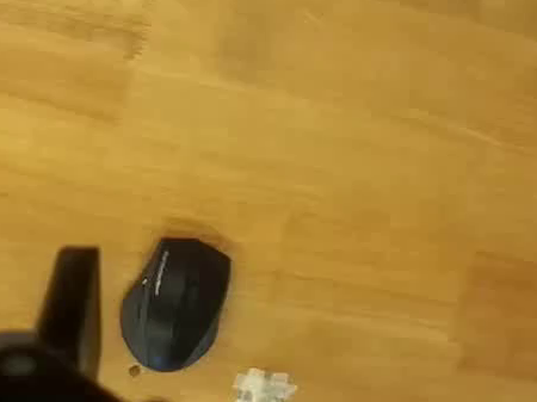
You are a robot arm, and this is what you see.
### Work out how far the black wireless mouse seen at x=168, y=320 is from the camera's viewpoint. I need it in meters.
0.609 meters.

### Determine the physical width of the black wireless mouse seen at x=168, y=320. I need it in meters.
0.066 meters.

